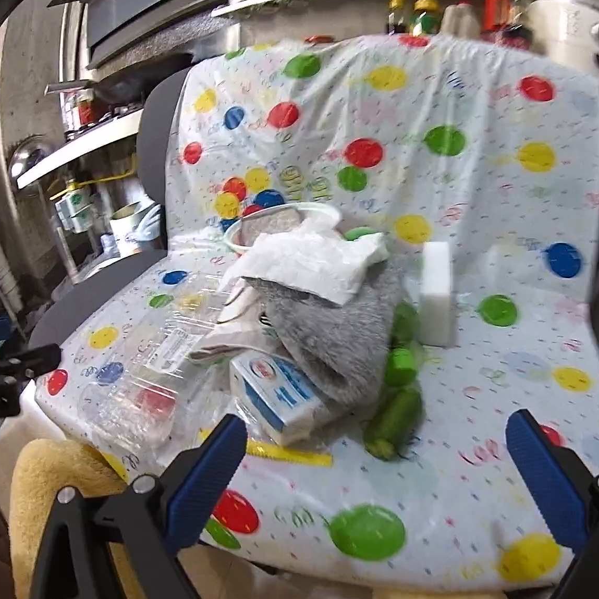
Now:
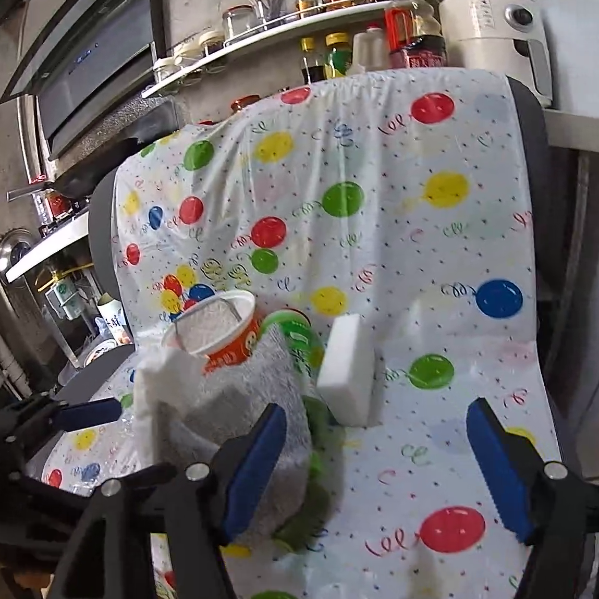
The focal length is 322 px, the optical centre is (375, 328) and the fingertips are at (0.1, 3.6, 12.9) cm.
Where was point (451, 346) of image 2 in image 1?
[518, 292]
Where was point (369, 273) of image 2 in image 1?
[458, 211]
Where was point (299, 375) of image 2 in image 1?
[396, 282]
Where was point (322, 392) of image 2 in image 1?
[421, 300]
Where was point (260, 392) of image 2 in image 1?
[365, 288]
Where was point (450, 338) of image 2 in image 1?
[517, 284]
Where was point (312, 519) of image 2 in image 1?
[404, 425]
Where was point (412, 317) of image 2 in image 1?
[488, 259]
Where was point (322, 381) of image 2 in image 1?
[426, 289]
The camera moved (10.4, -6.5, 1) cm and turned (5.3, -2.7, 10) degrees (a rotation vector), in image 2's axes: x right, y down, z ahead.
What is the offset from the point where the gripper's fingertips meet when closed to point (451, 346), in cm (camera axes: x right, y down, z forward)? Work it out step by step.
Match in image 1: (518, 292)
Lens distortion: too large to triangulate
Estimated depth ≈ 36.8 cm
Right of the camera ≈ 8.9 cm
Down from the camera ≈ 2.2 cm
From the fingertips = (right, down, depth) - fingertips = (8.9, 2.2, 36.8) - (0.1, 3.6, 12.9) = (8.8, -1.4, 23.9) cm
Would the fingertips close on that exact spot? no
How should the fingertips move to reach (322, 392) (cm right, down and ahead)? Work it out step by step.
Match in image 1: (421, 300)
Lens distortion: small
Corrected for the turn = (421, 300) rotated by (-5.3, 2.7, -10) degrees = (433, 321)
Disparity in x = 433 - 322 = 111 px
Pixels from centre = 433 - 375 = 58 px
Depth = (focal length · move right - pixels from centre · move ahead) / disparity = (322 · 10.4 - 58 · 1) / 111 = (3348.8 - 58) / 111 = 3290.8 / 111 = 29.6 cm
Right of the camera ≈ -5.0 cm
Down from the camera ≈ 6.0 cm
From the fingertips = (right, down, depth) - fingertips = (-5.0, 6.0, 29.6) - (0.1, 3.6, 12.9) = (-5.1, 2.4, 16.7) cm
Would the fingertips close on that exact spot? no
